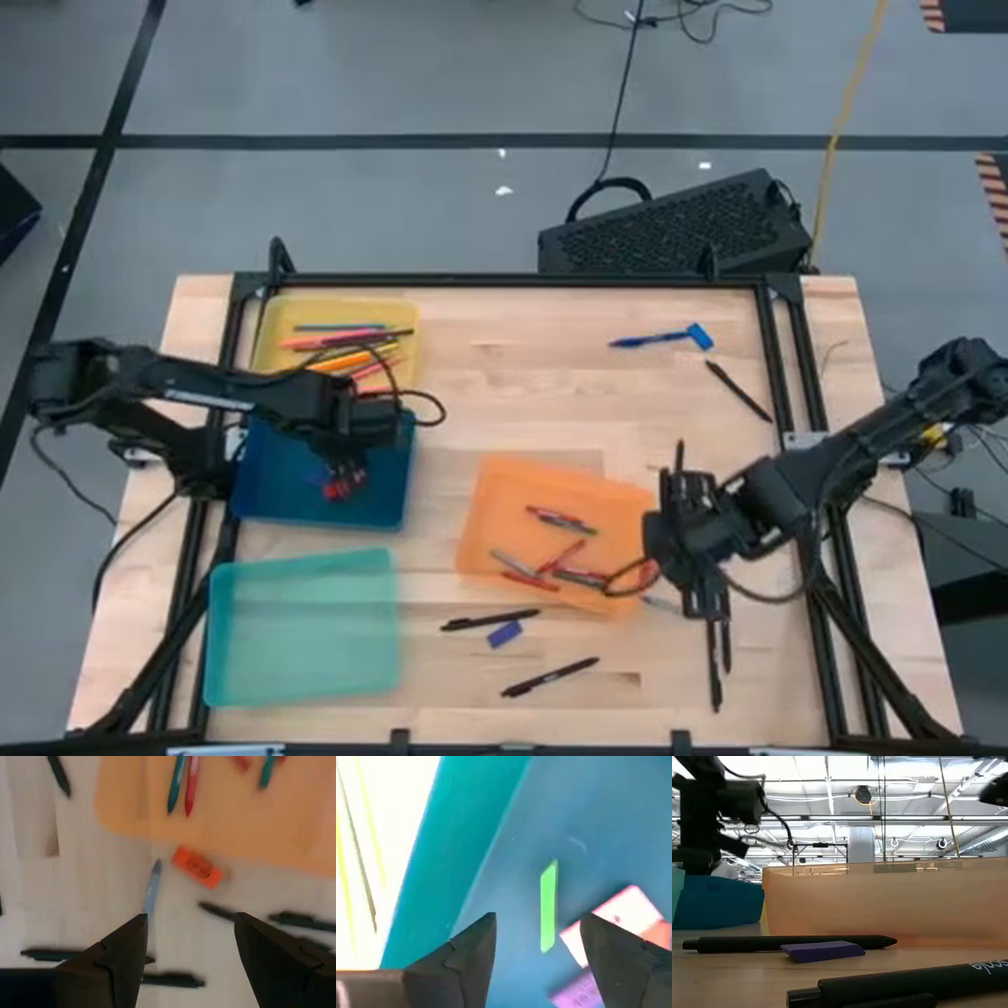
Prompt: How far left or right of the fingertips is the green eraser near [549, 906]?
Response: Right by 0.6 cm

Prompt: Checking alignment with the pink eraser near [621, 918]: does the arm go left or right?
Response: Right

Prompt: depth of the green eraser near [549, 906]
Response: Roughly 12.1 cm

